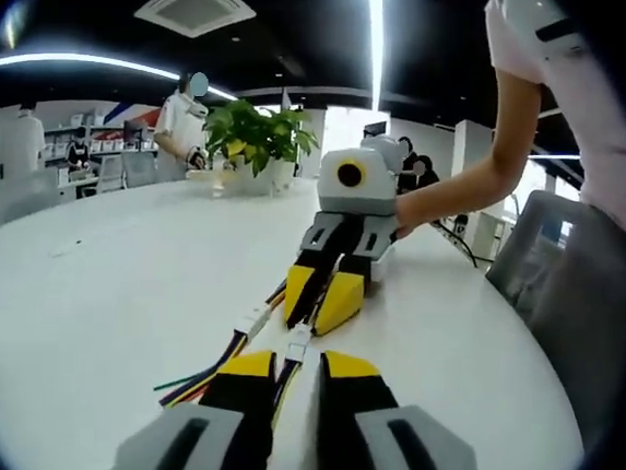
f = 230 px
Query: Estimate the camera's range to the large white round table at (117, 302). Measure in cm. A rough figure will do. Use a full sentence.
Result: Seen from the camera, the large white round table at (117, 302) lies at a depth of 13 cm.
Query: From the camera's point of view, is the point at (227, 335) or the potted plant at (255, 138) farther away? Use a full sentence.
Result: Comparing the potted plant at (255, 138) with the point at (227, 335), the object at greater depth is the potted plant at (255, 138).
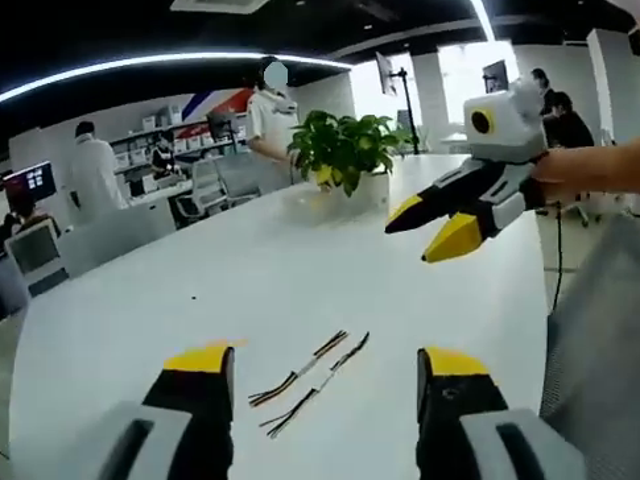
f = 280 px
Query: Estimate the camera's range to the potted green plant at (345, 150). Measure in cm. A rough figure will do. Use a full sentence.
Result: Seen from the camera, the potted green plant at (345, 150) lies at a depth of 77 cm.
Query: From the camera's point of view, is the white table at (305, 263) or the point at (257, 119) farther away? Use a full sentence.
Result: Comparing the point at (257, 119) with the white table at (305, 263), the object at greater depth is the point at (257, 119).
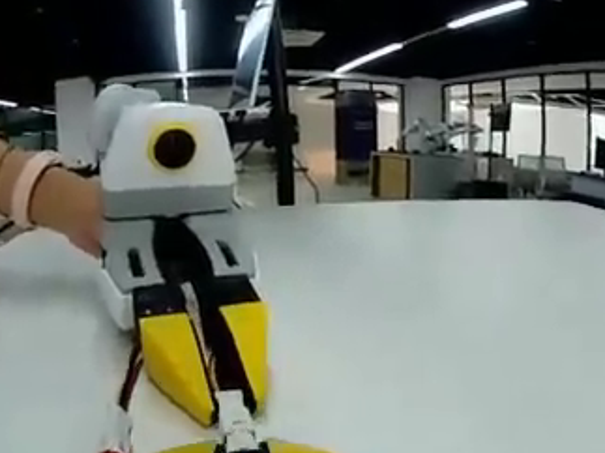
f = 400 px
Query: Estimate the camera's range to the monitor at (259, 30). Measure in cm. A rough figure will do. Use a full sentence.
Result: Seen from the camera, the monitor at (259, 30) lies at a depth of 63 cm.
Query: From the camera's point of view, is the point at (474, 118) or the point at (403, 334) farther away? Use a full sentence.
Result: Comparing the point at (403, 334) with the point at (474, 118), the object at greater depth is the point at (474, 118).
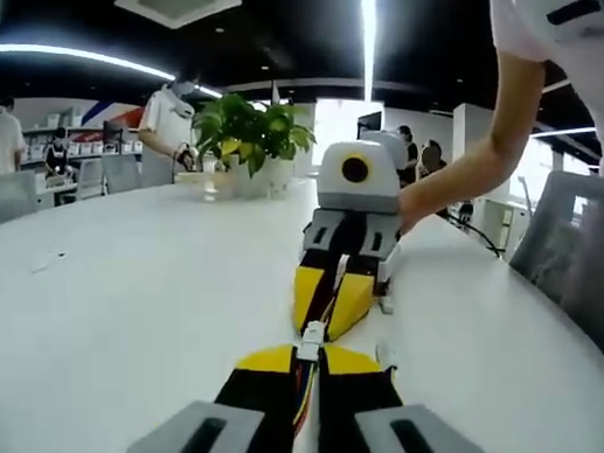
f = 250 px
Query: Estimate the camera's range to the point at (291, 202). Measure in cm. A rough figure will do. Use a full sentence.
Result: Seen from the camera, the point at (291, 202) lies at a depth of 67 cm.
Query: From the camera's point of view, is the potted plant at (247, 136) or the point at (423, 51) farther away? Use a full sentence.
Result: Comparing the point at (423, 51) with the potted plant at (247, 136), the object at greater depth is the point at (423, 51).
